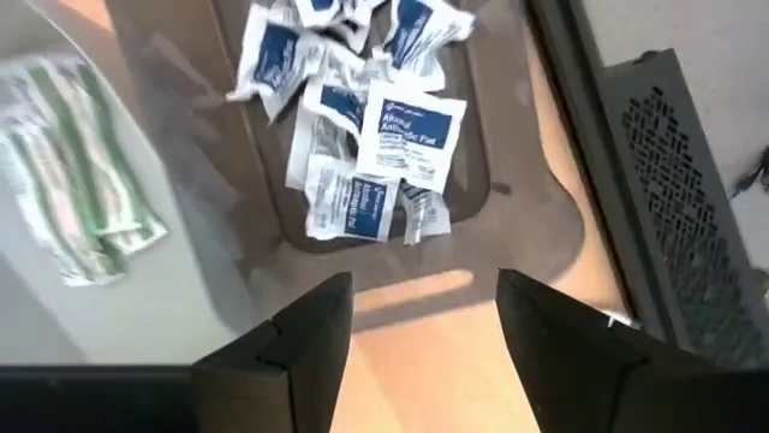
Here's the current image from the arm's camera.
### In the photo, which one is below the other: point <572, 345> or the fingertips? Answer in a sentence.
Point <572, 345> appears below the fingertips in the photo.

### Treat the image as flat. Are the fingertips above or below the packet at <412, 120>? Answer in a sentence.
In the image, the fingertips are below the packet at <412, 120>.

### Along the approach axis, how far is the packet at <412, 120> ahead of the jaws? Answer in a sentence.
Projected onto the approach axis, the distance from the fingertips to the packet at <412, 120> comes to 0.104m.

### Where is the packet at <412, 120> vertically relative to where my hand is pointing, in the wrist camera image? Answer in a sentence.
According to the wrist camera, the packet at <412, 120> sits relative to the claw's center line at 0.033m up.

